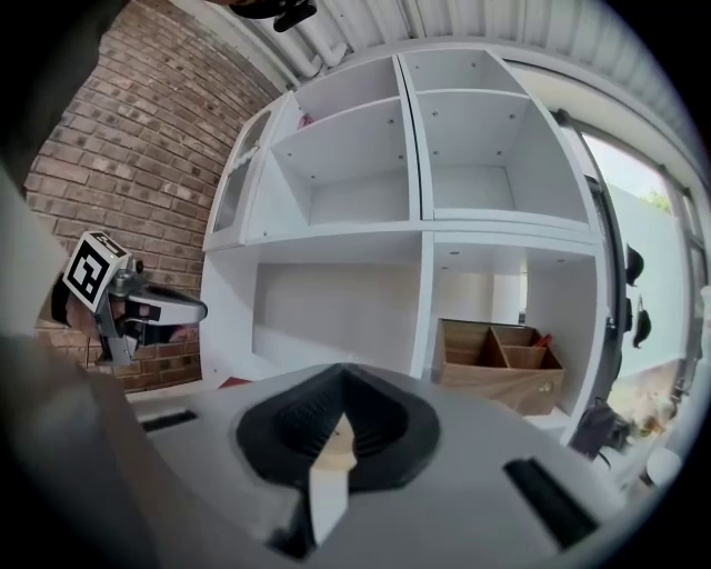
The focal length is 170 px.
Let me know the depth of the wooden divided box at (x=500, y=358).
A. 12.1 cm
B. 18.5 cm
B.

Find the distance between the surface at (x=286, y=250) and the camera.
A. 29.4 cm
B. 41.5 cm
B.

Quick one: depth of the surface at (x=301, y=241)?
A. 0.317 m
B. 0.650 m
A.

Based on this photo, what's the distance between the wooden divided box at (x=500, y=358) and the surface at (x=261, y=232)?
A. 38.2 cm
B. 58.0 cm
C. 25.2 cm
B.

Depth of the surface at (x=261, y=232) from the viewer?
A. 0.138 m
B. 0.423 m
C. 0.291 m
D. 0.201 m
B.

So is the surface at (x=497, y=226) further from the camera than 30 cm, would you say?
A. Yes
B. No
B.

